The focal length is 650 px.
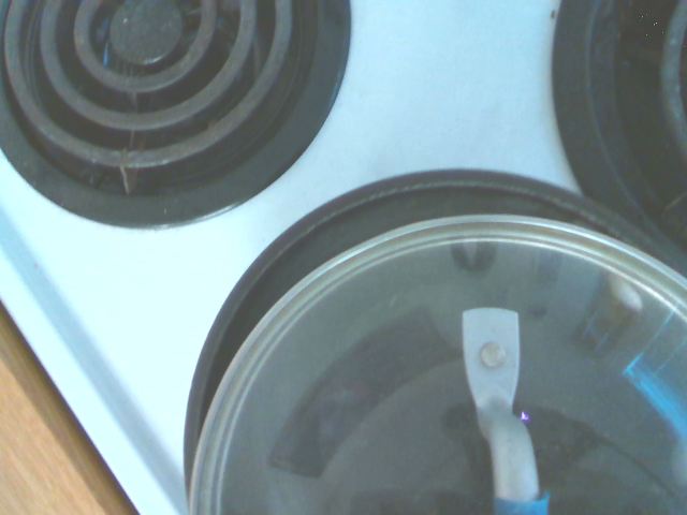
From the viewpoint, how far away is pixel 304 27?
0.998 ft

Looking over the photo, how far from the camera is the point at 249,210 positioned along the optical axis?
0.30 meters

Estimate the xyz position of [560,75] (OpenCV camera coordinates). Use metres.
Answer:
(0.095, -0.078, 0.289)

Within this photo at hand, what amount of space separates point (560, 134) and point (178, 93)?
0.17m

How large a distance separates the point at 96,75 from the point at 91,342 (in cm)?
12.5

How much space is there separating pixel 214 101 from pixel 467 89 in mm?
115

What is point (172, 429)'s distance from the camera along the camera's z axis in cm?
29.0

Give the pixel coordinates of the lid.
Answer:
(365,366)

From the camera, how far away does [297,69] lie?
0.991 ft

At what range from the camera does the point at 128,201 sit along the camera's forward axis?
30.3 cm

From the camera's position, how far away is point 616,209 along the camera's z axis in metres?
0.28

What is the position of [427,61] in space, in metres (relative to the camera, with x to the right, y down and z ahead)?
(0.038, -0.087, 0.300)

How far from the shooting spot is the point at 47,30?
0.31m

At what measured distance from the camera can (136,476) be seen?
287 millimetres

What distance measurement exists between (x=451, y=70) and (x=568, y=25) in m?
0.05
